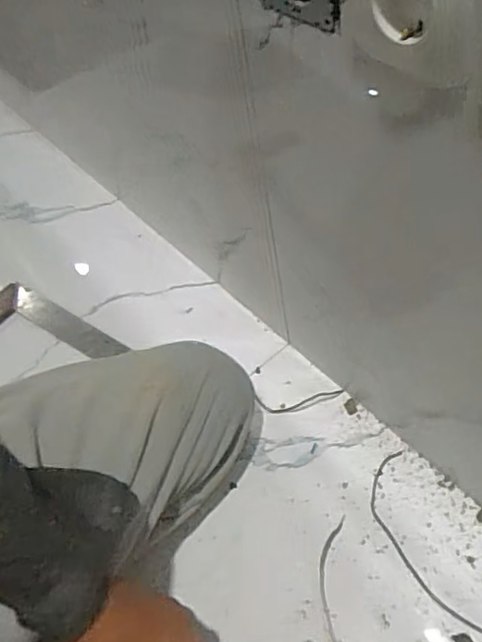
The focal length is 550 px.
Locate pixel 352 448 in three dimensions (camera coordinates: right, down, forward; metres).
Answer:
(0.127, 0.144, 0.635)

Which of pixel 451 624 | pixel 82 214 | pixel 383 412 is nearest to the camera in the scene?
pixel 451 624

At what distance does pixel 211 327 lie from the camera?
77.8cm

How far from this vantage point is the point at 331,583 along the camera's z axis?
55.6cm

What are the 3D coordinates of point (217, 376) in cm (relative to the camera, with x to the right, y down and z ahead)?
(-2.1, 5.3, 56.2)

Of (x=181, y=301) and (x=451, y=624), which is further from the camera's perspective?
(x=181, y=301)

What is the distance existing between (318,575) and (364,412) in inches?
7.20

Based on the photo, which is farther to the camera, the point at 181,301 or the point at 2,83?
the point at 2,83

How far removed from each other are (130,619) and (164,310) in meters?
0.458

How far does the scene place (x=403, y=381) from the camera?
0.601 metres

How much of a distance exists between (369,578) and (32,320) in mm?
562

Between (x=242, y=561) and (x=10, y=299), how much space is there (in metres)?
0.507

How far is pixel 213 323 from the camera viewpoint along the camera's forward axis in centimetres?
77.9

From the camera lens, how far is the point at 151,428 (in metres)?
0.517

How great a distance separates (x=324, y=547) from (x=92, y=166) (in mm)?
925

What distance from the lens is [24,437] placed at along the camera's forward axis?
522 millimetres

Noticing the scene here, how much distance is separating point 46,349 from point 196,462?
1.182 feet

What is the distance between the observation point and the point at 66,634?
0.392 metres

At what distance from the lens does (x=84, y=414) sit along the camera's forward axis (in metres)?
0.520

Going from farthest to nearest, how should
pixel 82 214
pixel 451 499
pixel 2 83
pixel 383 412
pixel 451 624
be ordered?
pixel 2 83
pixel 82 214
pixel 383 412
pixel 451 499
pixel 451 624

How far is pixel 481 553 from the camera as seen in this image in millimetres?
546

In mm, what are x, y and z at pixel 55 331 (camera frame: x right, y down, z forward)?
(-258, 13, 814)

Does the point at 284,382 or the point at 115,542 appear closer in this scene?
the point at 115,542
